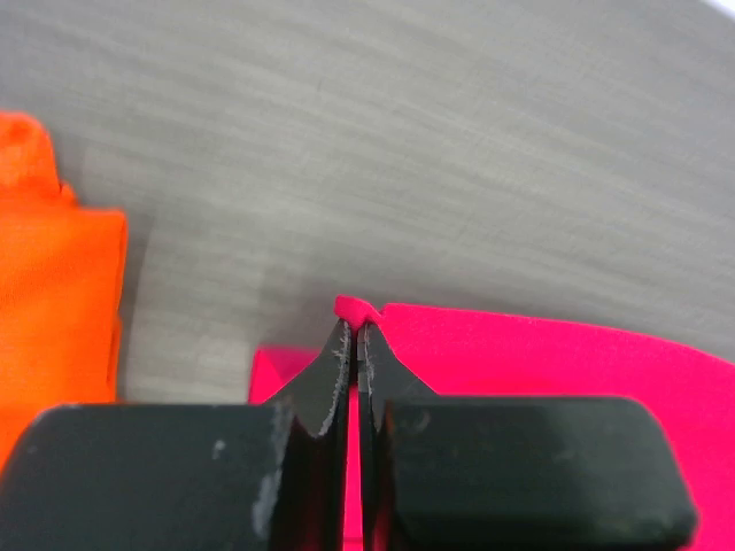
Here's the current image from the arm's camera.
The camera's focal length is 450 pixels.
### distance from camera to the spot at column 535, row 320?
Approximately 26.2 cm.

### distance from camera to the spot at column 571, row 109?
Approximately 32.1 cm.

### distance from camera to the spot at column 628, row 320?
Approximately 31.5 cm.

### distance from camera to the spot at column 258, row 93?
Approximately 24.2 cm.

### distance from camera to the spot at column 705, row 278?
Approximately 34.9 cm.

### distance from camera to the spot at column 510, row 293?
Approximately 28.2 cm.

